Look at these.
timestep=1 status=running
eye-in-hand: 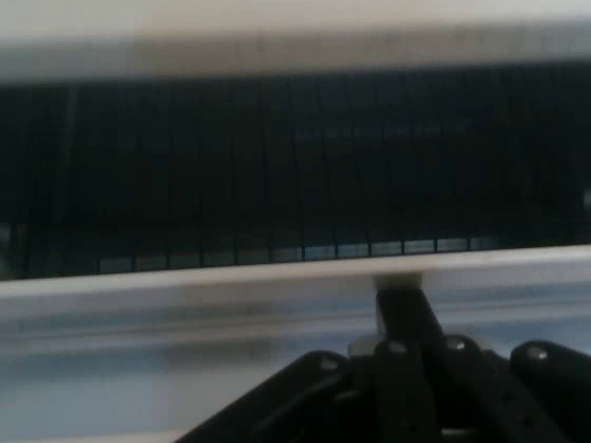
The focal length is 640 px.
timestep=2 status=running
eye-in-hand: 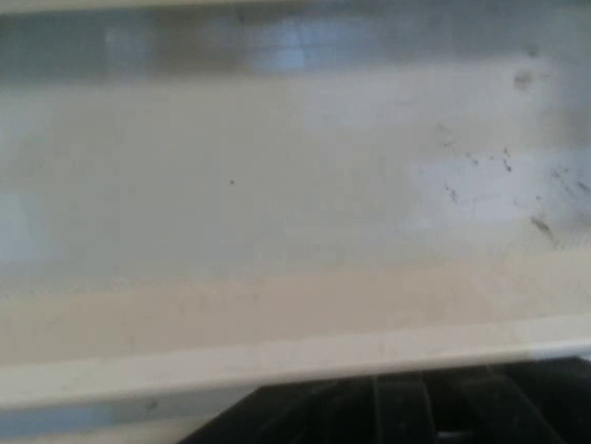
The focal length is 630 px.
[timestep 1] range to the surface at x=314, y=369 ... 13.0 cm.
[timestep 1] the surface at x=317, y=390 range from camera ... 12.4 cm.
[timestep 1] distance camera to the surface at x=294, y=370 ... 13.0 cm.
